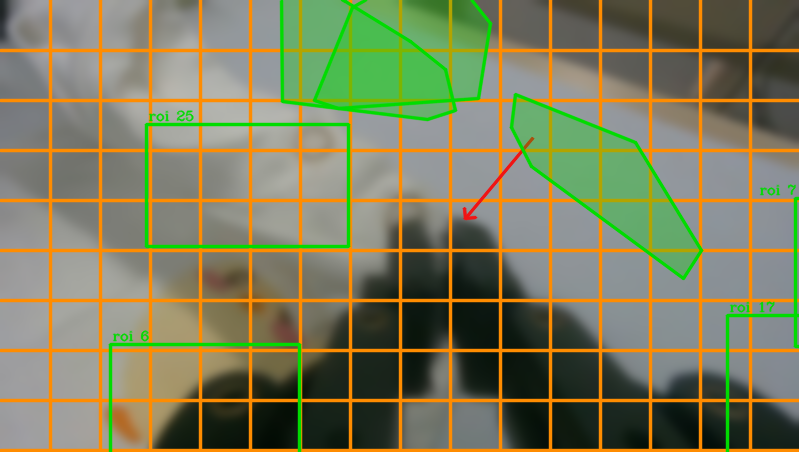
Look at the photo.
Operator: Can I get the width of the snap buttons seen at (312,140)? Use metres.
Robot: 0.01
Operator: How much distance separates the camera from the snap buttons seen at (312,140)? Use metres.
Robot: 0.12
